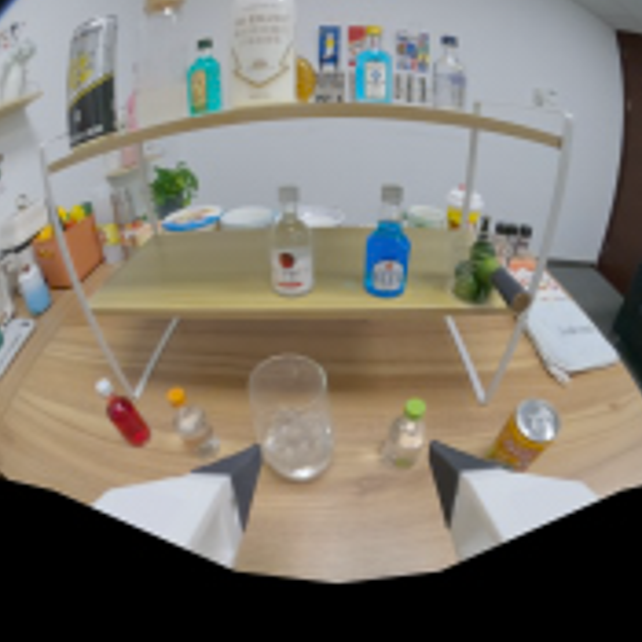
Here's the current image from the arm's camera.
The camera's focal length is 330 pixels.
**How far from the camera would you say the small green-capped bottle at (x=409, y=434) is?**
274 mm.

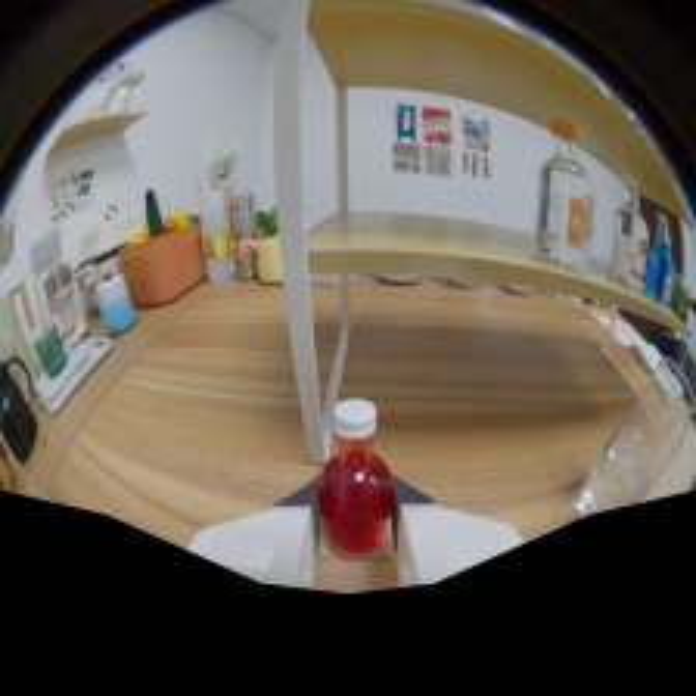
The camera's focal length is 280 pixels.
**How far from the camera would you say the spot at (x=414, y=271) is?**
109 mm.

